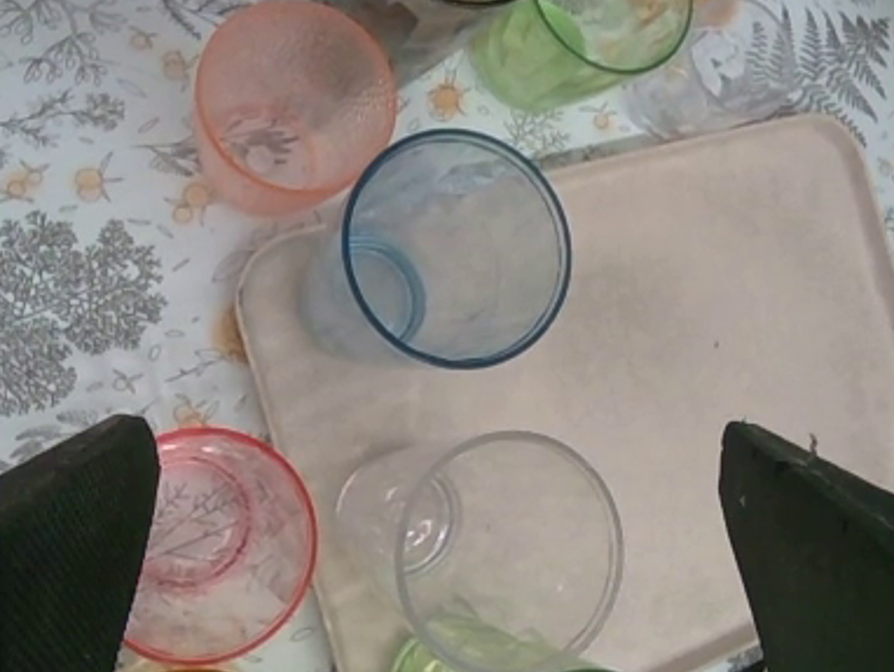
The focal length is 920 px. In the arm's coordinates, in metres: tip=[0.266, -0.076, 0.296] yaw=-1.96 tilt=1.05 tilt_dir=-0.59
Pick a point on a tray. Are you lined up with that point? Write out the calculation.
Tray: pixel (733, 284)
Where the gripper would land if lowered straight down: (265, 447)
Gap right in the image ≈ 0.270 m
Gap up in the image ≈ 0.092 m
Image right, in the arm's axes = (cos(yaw), sin(yaw)) = (cos(-1.96), sin(-1.96)) = (-0.379, -0.925)
Image up, in the arm's axes = (-sin(yaw), cos(yaw)) = (0.925, -0.379)
Move = gap right × image right + gap up × image up = 0.270 × (-0.379, -0.925) + 0.092 × (0.925, -0.379) = (-0.017, -0.285) m
New position = tip + move = (0.266, -0.076) + (-0.017, -0.285) = (0.249, -0.361) m
Distance to move = √((-0.017)² + (-0.285)²) = 0.286 m
Lined up (within 0.02 m)? 0.286 ≥ 0.02, so no
